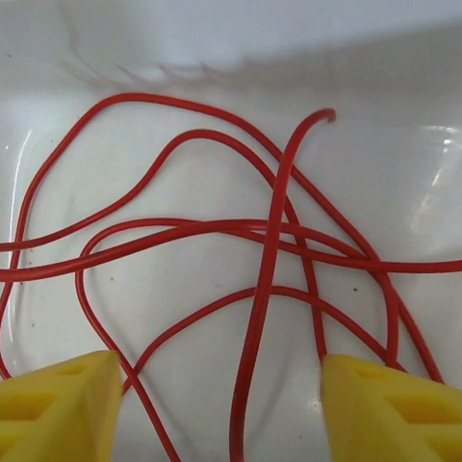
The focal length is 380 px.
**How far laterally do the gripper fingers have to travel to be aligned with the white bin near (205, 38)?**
Best guess: 0.2 inches to the left.

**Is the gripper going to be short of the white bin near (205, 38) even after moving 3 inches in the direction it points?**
nope

